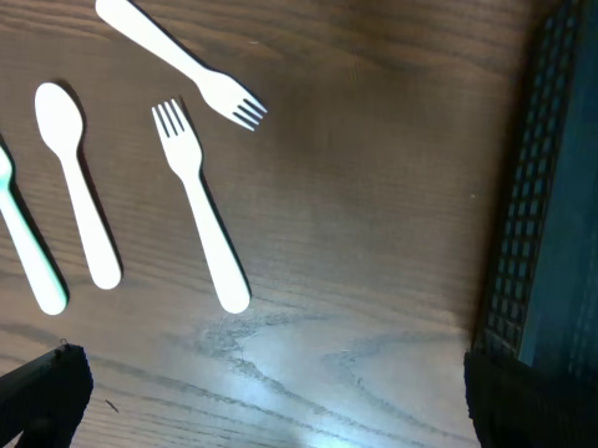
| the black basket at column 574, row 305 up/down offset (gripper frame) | down 9.9 cm |
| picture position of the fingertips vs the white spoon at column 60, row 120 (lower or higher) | lower |
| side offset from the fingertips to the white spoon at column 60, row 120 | left 16.2 cm |
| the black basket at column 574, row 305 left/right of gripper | right |
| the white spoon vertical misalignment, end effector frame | up 0.8 cm |
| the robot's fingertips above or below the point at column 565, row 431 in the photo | above |
